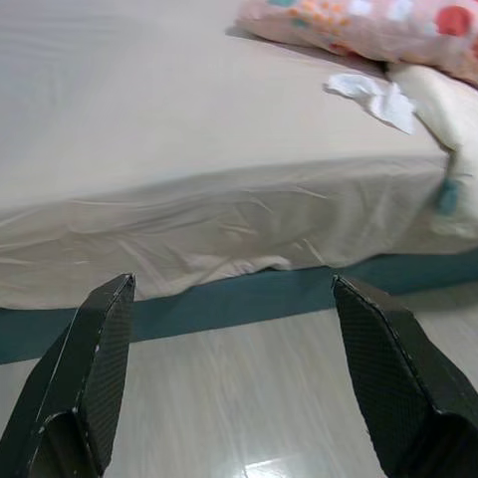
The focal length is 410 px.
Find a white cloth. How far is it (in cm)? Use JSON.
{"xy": [377, 98], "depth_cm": 73.8}
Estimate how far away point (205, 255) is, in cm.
71.2
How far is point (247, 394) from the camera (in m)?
0.843
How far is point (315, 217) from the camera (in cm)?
69.5
